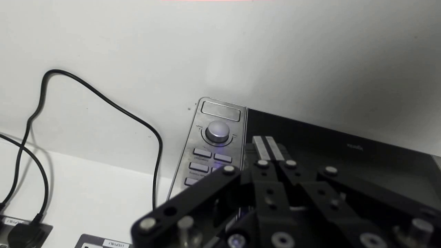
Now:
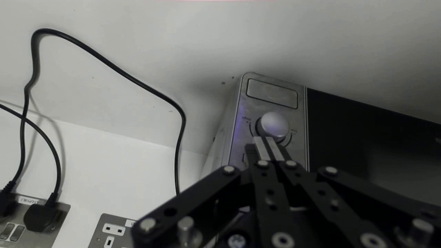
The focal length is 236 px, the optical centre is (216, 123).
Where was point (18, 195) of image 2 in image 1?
[5, 217]
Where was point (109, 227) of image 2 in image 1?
[88, 246]
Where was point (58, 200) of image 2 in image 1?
[42, 221]
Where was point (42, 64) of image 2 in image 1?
[47, 98]
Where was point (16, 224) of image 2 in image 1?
[0, 243]
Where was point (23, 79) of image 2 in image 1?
[28, 112]
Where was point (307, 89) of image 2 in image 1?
[248, 109]
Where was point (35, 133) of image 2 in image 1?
[29, 161]
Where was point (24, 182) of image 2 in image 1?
[13, 206]
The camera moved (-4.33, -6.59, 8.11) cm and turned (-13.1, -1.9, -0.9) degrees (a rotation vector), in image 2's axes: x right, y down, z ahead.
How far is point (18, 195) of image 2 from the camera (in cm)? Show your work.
In image 1: (5, 217)
Lens distortion: small
Corrected for the turn = (5, 217) rotated by (13.1, 1.9, 0.9) degrees = (29, 154)
Shift in y = 154 − 195 = -41 px
Pixels from centre = 154 − 123 = 31 px
Depth = (focal length × move down − pixels from centre × move ahead) / shift = (236 × (-6.59) − 31 × 8.11) / (-41) = (-1555.24 − 251.41) / (-41) = -1806.65 / (-41) = 44.1 cm
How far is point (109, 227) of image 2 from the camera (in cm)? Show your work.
In image 1: (88, 246)
Lens distortion: small
Corrected for the turn = (88, 246) rotated by (13.1, 1.9, 0.9) degrees = (107, 181)
Shift in y = 181 − 227 = -46 px
Pixels from centre = 181 − 123 = 58 px
Depth = (focal length × move down − pixels from centre × move ahead) / shift = (236 × (-6.59) − 58 × 8.11) / (-46) = (-1555.24 − 470.38) / (-46) = -2025.62 / (-46) = 44.0 cm
